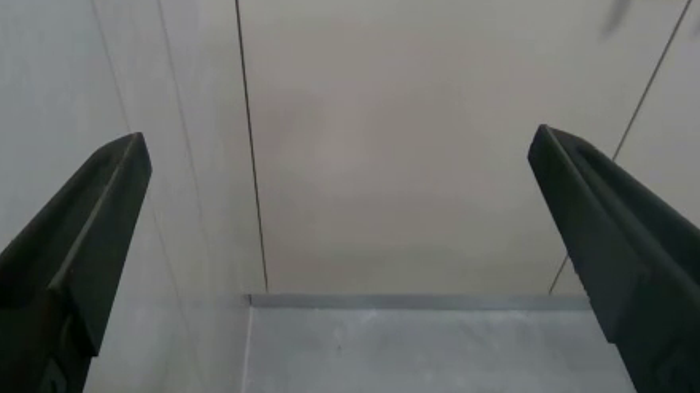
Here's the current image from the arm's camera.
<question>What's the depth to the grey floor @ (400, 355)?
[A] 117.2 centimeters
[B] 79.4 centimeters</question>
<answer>[B]</answer>
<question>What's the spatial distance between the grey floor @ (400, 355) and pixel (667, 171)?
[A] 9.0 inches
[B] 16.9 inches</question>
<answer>[B]</answer>
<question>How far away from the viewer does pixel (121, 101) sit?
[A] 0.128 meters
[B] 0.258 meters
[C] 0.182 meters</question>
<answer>[B]</answer>
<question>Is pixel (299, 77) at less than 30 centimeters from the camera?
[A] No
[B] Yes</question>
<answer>[A]</answer>
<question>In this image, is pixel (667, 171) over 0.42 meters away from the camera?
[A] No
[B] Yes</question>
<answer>[B]</answer>
